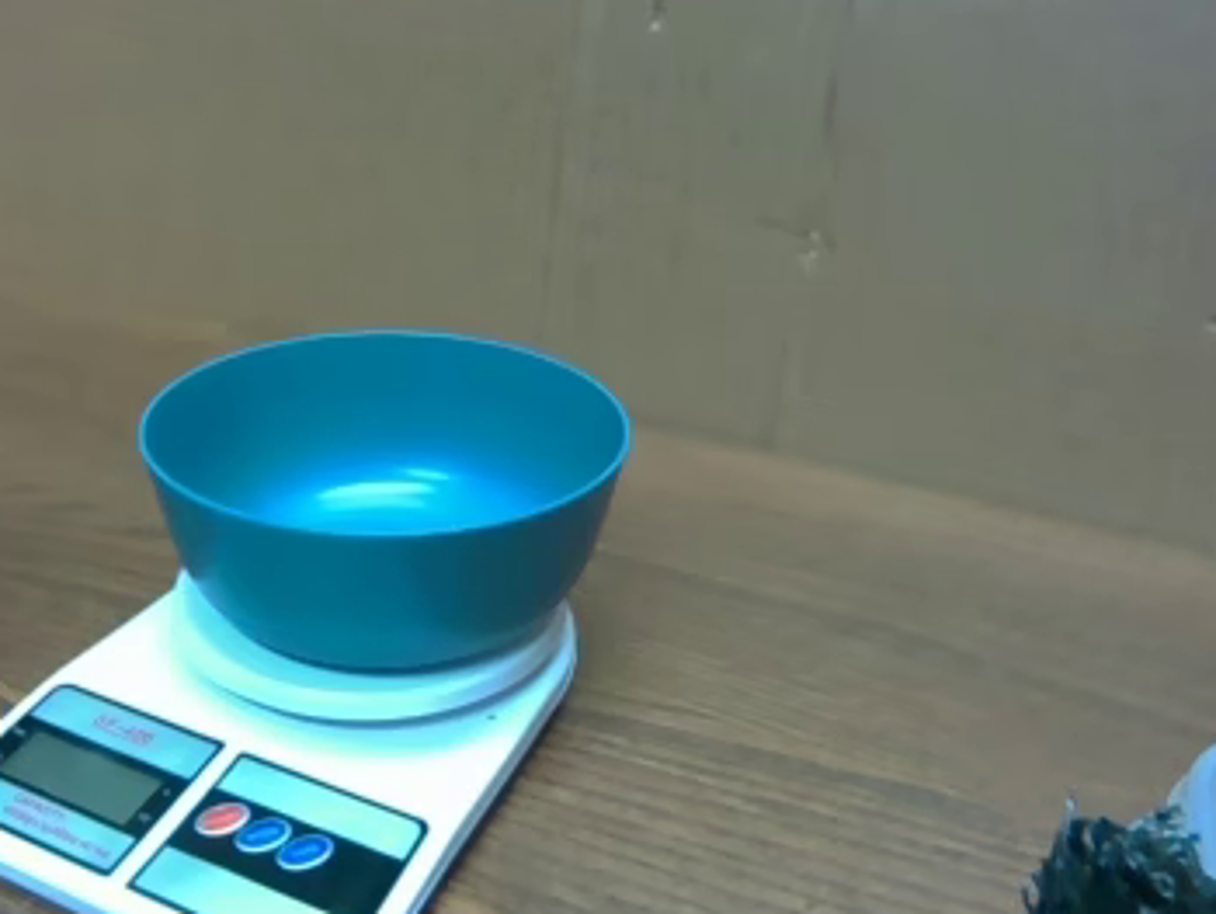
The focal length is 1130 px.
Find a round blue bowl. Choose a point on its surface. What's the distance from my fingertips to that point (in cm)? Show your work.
Where the fingertips would meet: pixel (492, 874), depth ≈ 9.5 cm
Round blue bowl: pixel (383, 463), depth ≈ 46.8 cm
Ahead = object depth - fingertip depth = 46.8 - 9.5 = 37.3 cm
Right of the fingertips ≈ -4.6 cm
Down from the fingertips ≈ -3.3 cm
Distance = sqrt(ahead^2 + right^2 + down^2) = sqrt(37.3^2 + (-4.6)^2 + (-3.3)^2) = 37.7 cm
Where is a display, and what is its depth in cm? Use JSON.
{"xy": [67, 773], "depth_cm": 34.5}
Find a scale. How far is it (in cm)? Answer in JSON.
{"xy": [220, 794], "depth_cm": 33.8}
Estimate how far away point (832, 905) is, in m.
0.337
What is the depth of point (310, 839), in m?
0.323
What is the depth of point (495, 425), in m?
0.459
